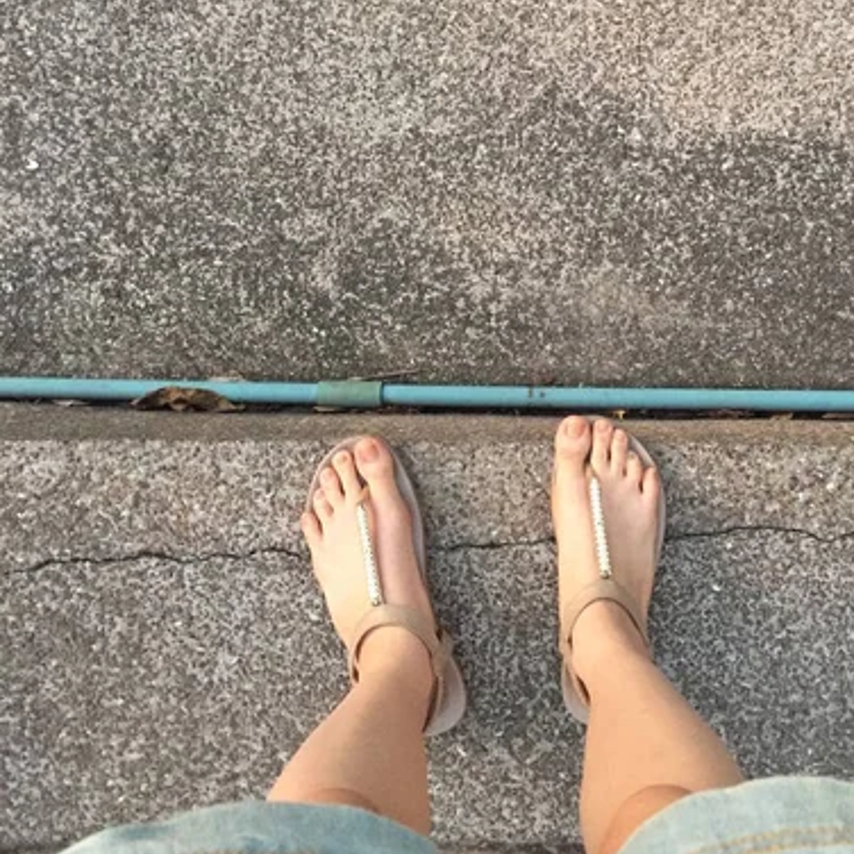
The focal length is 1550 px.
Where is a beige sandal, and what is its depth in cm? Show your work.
Location: (603, 591)
Edges: (568, 712), (641, 446)
Apparent size = √((641 - 568)² + (712 - 446)²) = 276 px
Real size ≈ 22.5 cm
Distance = focal length × real size / apparent size = 1550 × 22.5 / 276 = 126.4 cm
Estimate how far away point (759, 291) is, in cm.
134.1
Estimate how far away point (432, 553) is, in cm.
132.3
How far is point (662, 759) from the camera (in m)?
1.125
